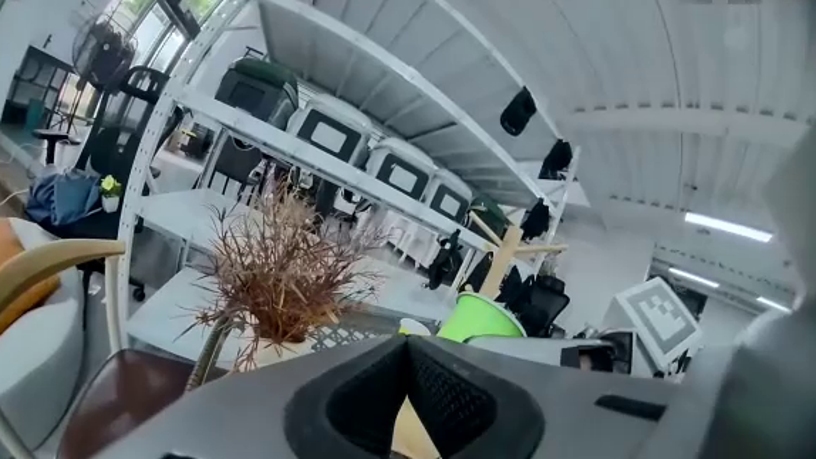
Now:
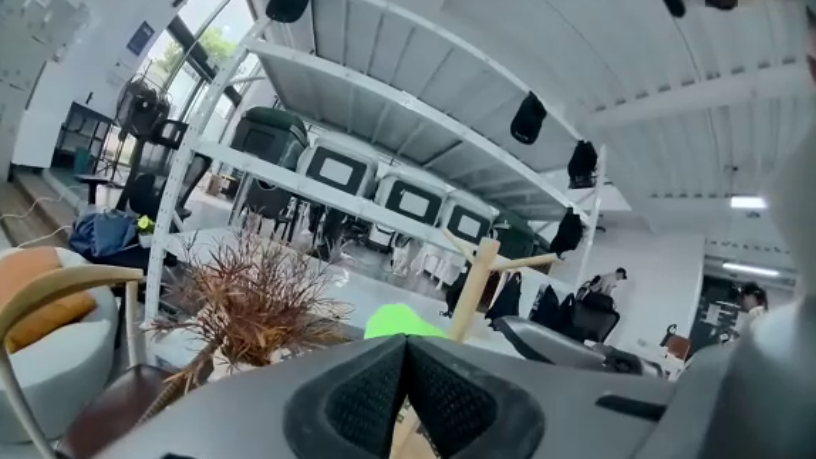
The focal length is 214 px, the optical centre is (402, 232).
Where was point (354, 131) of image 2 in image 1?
[343, 96]
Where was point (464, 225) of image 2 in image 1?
[445, 203]
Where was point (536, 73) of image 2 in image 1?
[528, 66]
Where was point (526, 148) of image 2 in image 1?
[511, 138]
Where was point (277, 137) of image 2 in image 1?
[268, 93]
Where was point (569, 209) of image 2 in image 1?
[540, 200]
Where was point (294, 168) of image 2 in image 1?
[285, 129]
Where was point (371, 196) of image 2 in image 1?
[362, 167]
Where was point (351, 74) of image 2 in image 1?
[359, 38]
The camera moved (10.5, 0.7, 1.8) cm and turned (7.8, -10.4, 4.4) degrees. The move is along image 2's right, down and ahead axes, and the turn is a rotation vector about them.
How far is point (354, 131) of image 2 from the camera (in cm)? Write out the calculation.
In image 1: (343, 96)
Lens distortion: too large to triangulate
Depth by eye ≈ 117.8 cm
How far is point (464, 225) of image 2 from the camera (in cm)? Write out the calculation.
In image 1: (445, 203)
Lens distortion: small
With the camera's turn undone = (445, 203) rotated by (-7.8, 10.4, -4.4) degrees = (485, 227)
Disparity in x = 485 - 464 = 21 px
Pixels from centre = 485 - 402 = 83 px
Depth = (focal length * move right - pixels from centre * move ahead) / disparity = (214 * 10.5 - 83 * 1.8) / 21 = (2247 - 149.4) / 21 = 2097.6 / 21 = 99.9 cm
